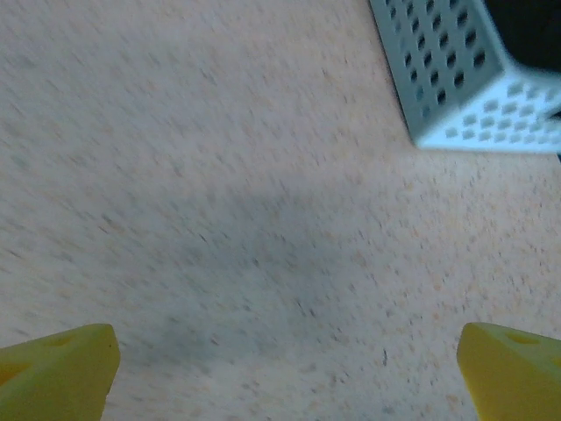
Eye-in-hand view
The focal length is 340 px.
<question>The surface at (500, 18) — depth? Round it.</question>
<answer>18 centimeters</answer>
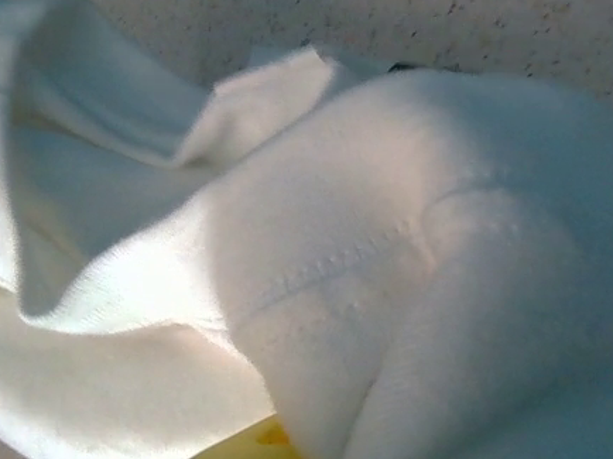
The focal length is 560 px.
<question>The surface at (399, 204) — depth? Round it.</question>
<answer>7 centimeters</answer>
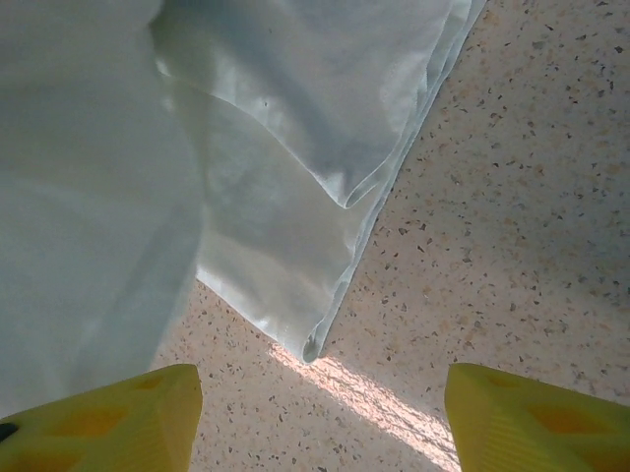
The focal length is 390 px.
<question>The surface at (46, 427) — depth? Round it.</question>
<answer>6 centimeters</answer>
